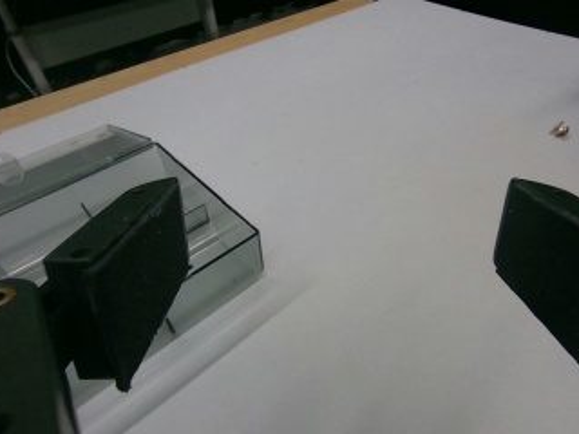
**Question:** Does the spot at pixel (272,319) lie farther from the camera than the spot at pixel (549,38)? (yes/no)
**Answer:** no

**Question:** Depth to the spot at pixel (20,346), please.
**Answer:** 5.6 cm

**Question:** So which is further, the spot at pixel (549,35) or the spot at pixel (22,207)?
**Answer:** the spot at pixel (549,35)

